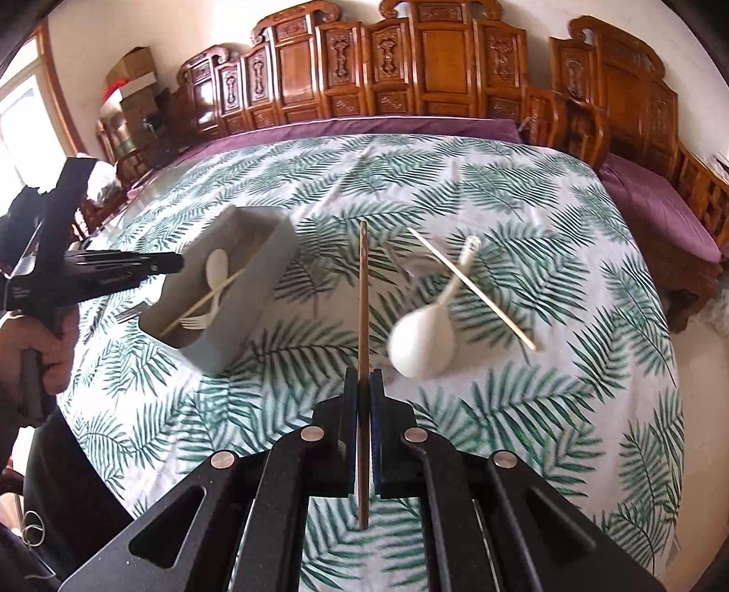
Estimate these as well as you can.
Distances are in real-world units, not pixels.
pixel x=393, y=371 distance from pixel x=501, y=373	0.093 m
pixel x=353, y=401 distance from pixel x=336, y=184	0.415 m
pixel x=303, y=270 distance from pixel x=350, y=270	0.057 m
depth reading for pixel x=353, y=401	0.098 m
larger camera distance pixel x=393, y=371 or pixel x=350, y=270	pixel x=350, y=270
range to pixel x=303, y=270	0.329 m
